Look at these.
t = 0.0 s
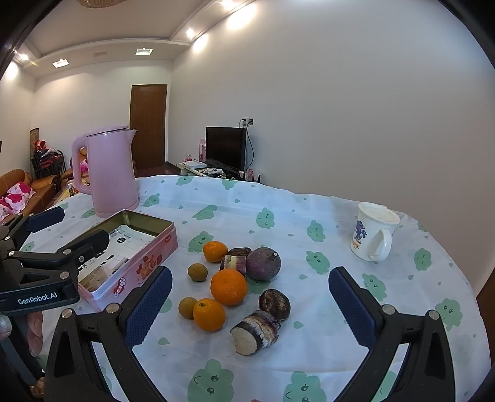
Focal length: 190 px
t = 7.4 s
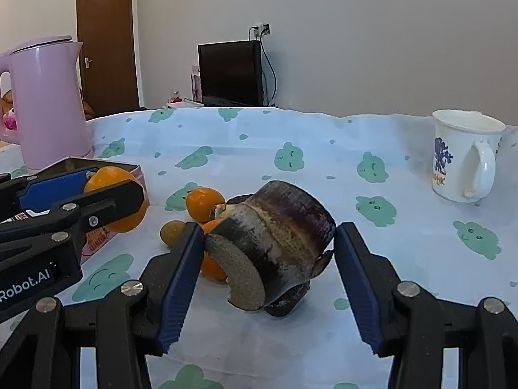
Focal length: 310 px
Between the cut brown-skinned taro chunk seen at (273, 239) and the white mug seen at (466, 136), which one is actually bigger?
The white mug
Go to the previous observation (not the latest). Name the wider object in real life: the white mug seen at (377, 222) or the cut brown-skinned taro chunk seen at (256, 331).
The white mug
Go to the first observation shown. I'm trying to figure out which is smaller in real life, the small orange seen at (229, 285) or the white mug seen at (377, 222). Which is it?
The small orange
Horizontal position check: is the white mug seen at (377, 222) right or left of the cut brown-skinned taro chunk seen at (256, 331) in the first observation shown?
Right
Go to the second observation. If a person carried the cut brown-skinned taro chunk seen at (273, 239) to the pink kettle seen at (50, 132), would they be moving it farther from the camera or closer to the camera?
Farther
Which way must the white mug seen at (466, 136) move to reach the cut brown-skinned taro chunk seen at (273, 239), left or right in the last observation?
Left
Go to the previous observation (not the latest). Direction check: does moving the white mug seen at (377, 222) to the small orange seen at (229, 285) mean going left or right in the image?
Left
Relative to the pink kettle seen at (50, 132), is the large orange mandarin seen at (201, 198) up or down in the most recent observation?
Down
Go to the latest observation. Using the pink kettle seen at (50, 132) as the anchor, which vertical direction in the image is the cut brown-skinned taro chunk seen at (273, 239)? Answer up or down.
Down
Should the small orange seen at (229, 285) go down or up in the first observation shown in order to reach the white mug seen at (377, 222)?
Up
